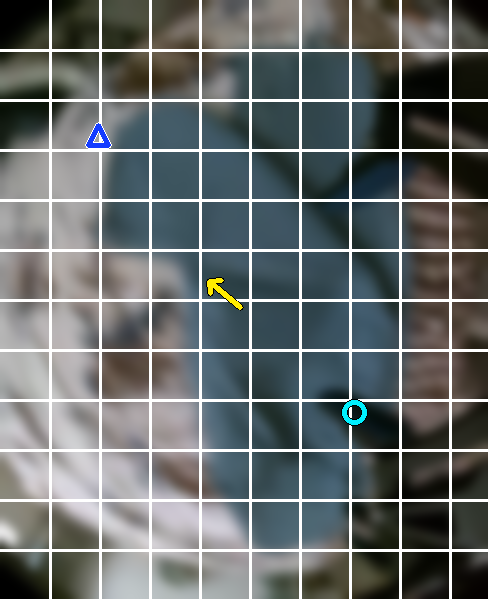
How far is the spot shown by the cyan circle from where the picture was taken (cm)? ~8.4cm
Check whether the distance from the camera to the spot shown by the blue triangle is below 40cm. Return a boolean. true
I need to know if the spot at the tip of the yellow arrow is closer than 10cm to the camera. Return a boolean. false
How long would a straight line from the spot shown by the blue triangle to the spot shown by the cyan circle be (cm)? ~32.3cm
